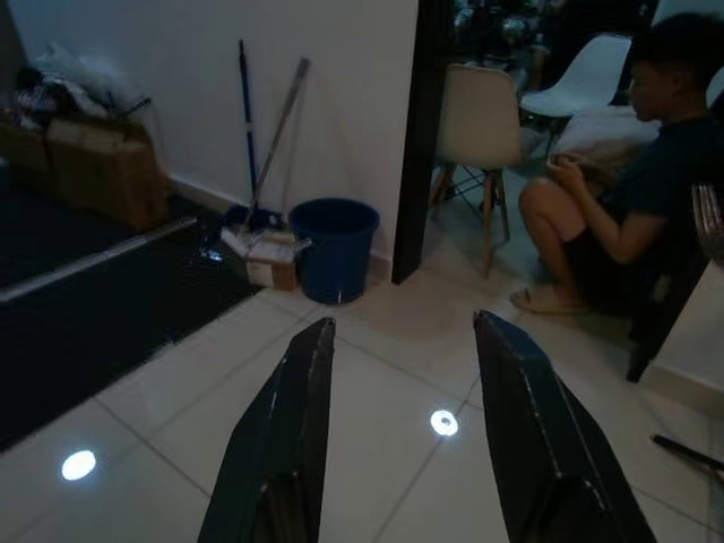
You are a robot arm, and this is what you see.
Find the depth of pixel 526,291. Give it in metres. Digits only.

1.480

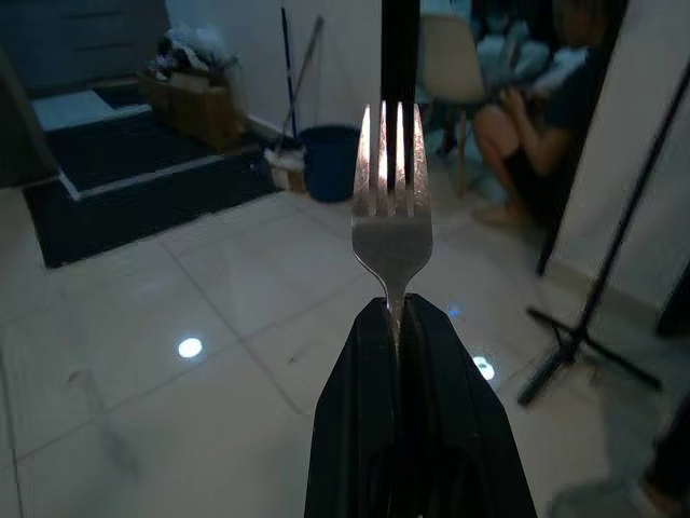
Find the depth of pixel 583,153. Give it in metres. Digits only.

1.161

